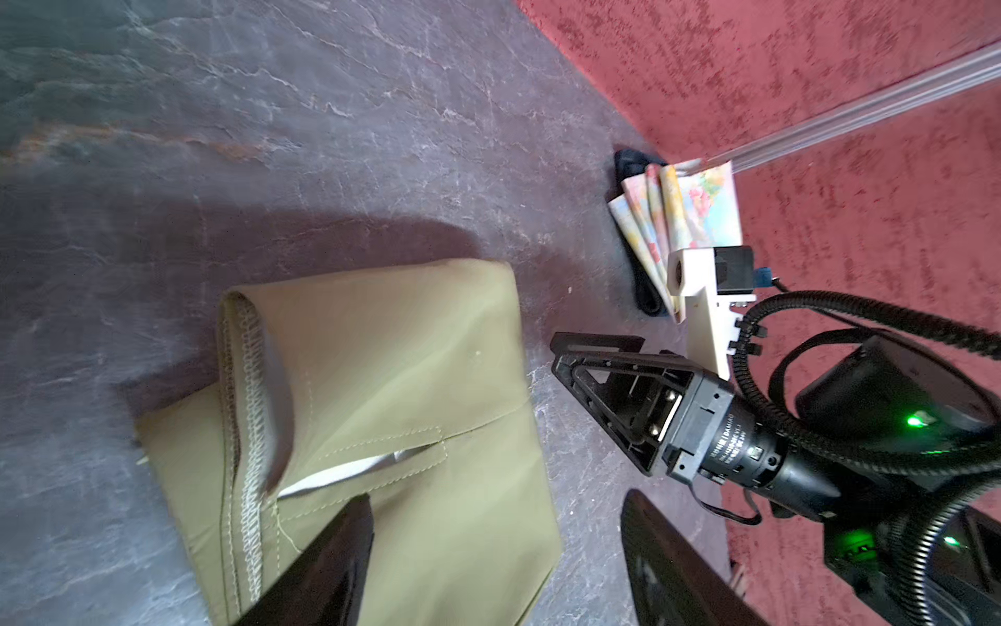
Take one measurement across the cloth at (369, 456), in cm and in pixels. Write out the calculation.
Real span ≈ 19.8 cm
Edges: (162, 485), (537, 433)
Span in pixels = √((537 - 162)² + (485 - 433)²) = 379 px
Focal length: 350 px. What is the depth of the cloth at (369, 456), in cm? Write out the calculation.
Depth = focal length · real span / span in pixels = 350 · 19.8 / 379 = 18.3 cm
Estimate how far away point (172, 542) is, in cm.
14.2
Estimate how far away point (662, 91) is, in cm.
53.3
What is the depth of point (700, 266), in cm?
23.8
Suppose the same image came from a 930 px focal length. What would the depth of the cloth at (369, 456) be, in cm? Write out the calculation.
Depth = focal length · real span / span in pixels = 930 · 19.8 / 379 = 48.6 cm
